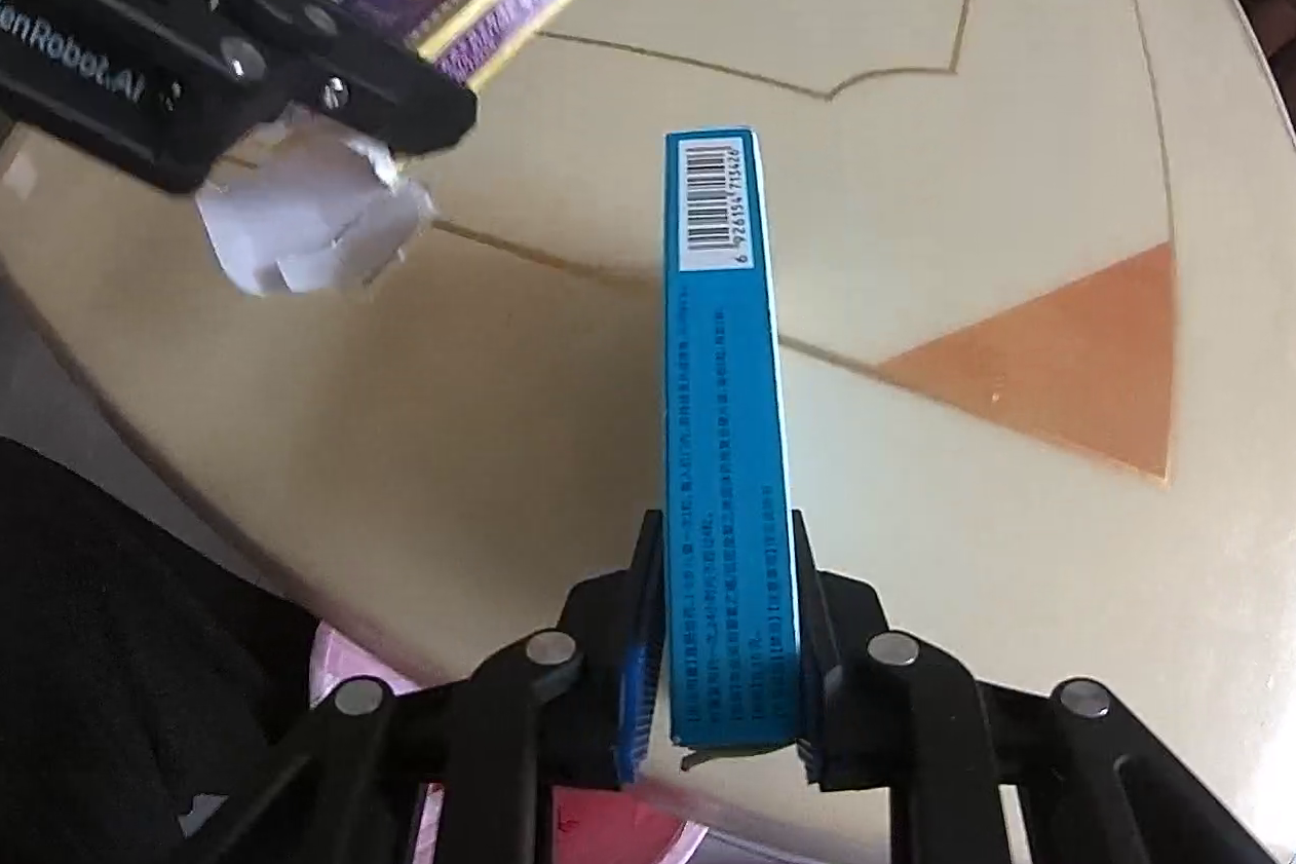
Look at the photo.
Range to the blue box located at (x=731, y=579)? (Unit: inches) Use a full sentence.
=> Seen from the camera, the blue box located at (x=731, y=579) lies at a depth of 3.3 in.
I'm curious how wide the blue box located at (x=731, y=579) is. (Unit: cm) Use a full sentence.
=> In reality, the blue box located at (x=731, y=579) is 1.8 cm wide.
